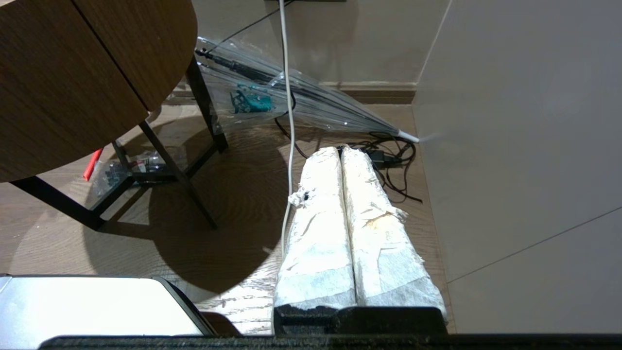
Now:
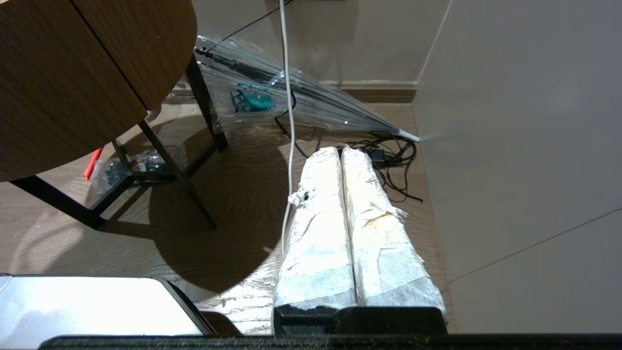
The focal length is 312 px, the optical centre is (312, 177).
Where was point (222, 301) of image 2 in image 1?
[222, 302]
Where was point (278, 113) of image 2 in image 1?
[278, 113]
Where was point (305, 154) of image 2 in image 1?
[305, 155]
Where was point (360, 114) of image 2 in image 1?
[360, 115]
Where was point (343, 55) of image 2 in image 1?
[342, 56]
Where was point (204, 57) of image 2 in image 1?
[204, 58]
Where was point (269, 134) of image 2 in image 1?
[269, 135]
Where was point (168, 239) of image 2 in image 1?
[168, 240]
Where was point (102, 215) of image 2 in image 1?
[102, 215]
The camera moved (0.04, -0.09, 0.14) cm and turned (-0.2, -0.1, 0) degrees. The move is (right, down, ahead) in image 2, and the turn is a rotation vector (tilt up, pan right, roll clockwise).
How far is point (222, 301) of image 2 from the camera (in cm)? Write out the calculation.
Same point in image 1: (222, 302)
Lens distortion: small
Without the rotation = (222, 302) rotated by (0.2, 0.1, 0) degrees = (223, 301)
Shift in x = 223 - 222 = 1 px, too small to triangulate
Depth ≈ 68.1 cm
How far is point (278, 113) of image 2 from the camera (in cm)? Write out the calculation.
Same point in image 1: (278, 113)
Lens distortion: small
Without the rotation = (278, 113) rotated by (0.2, 0.1, 0) degrees = (279, 112)
Shift in x = 279 - 278 = 1 px, too small to triangulate
Depth ≈ 80.9 cm
